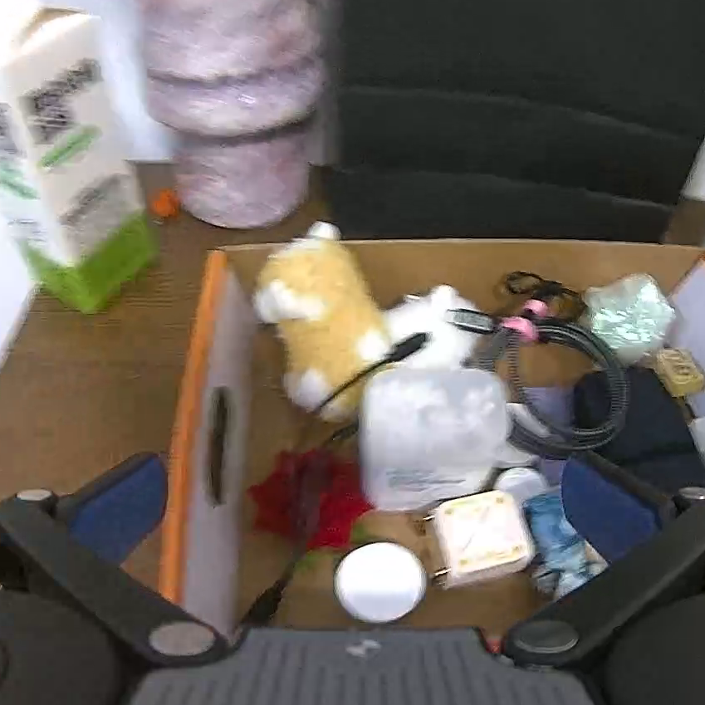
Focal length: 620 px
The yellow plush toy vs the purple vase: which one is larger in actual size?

the purple vase

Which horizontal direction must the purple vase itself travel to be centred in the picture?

right

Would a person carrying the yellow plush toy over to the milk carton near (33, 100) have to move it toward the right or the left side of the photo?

left

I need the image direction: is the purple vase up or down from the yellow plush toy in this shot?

up

